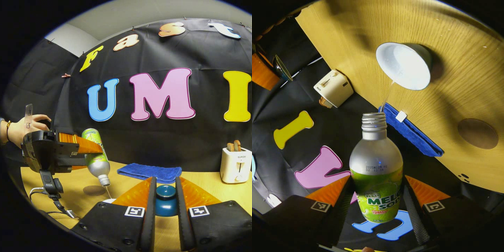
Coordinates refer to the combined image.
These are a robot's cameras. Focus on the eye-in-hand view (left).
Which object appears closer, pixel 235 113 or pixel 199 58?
pixel 235 113

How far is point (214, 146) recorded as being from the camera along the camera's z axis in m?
0.425

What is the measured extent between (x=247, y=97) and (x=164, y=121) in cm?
47.6

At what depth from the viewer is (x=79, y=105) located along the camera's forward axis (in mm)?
1072

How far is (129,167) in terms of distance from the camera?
0.678 meters

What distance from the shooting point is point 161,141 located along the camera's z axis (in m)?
0.602

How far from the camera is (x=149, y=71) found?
61.6cm

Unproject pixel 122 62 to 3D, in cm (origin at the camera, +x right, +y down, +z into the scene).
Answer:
(-8.0, -55.8, 76.7)

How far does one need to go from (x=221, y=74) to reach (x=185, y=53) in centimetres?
26.3

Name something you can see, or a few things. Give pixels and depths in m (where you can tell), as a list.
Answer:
- bottle [97, 159]
- teal lid [165, 204]: 0.080 m
- wooden table [248, 196]
- white toaster [236, 164]: 0.231 m
- cable [33, 192]
- folded blue cloth [149, 172]: 0.578 m

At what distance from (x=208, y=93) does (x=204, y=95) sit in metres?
0.023

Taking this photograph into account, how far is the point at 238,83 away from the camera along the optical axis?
290 mm

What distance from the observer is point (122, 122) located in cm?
74.7

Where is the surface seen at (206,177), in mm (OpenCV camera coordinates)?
(372, 297, 390)

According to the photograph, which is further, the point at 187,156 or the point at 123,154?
the point at 123,154

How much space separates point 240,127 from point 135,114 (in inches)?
23.40

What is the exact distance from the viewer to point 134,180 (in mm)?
525

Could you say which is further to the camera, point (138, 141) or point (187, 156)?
point (138, 141)
